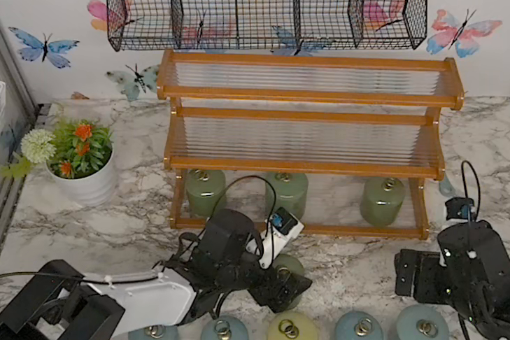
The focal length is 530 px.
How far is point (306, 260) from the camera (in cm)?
98.8
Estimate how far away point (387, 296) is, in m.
0.94
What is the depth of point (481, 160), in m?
1.15
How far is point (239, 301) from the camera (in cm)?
93.7
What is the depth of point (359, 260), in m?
0.99
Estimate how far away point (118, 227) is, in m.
1.04
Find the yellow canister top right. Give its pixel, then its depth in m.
(292, 338), 0.801 m
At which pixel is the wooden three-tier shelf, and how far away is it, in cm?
(352, 145), 116.5 cm
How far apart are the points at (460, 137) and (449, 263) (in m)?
0.64
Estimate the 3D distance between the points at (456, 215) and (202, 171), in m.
0.46
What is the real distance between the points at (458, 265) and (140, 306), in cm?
36.2
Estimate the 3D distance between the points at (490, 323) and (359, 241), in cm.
44.2
